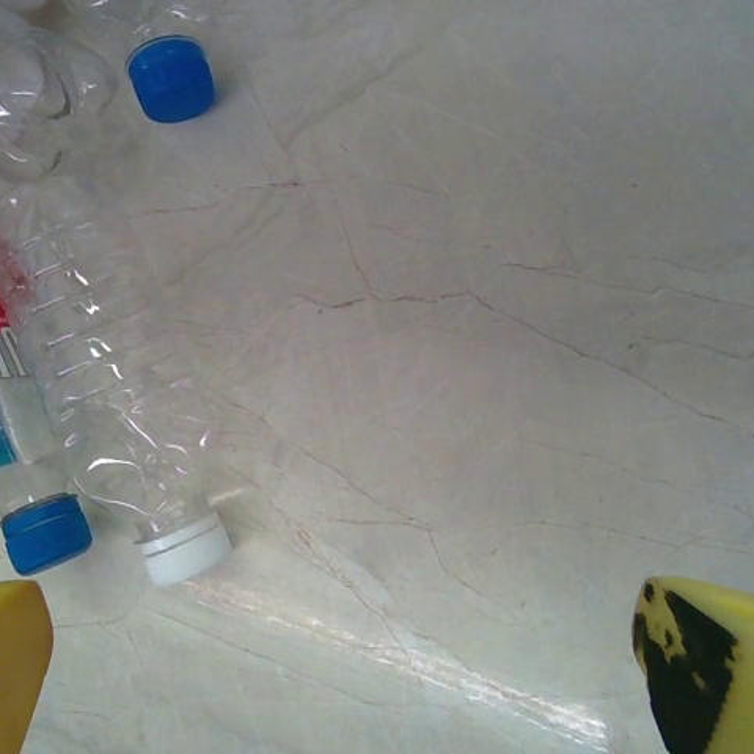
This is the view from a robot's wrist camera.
true length of the white cap at x=178, y=556	0.031 m.
width across the blue cap at x=168, y=69	0.030 m.
true width of the white cap at x=178, y=556	0.017 m.
viewer distance to the blue cap at x=168, y=69	0.230 m.
